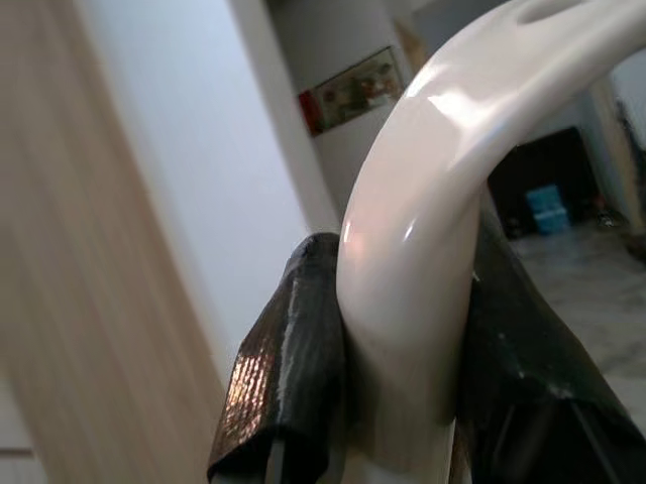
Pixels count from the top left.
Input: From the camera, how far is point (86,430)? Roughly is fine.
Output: The camera is 81 cm from point (86,430).
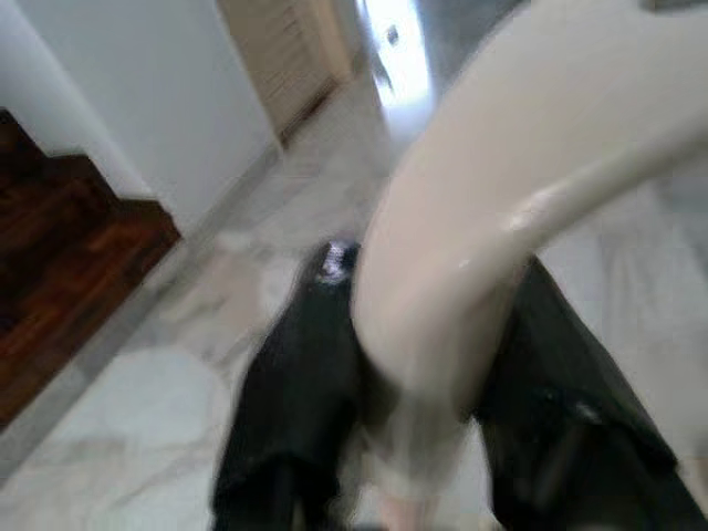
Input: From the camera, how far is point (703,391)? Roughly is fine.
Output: The camera is 80 cm from point (703,391).
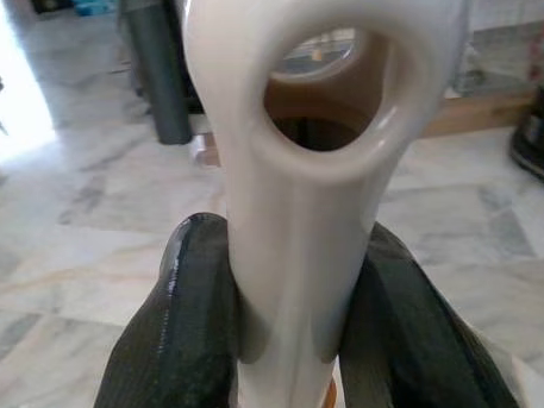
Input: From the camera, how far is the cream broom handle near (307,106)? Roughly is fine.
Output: The camera is 6 cm from the cream broom handle near (307,106).
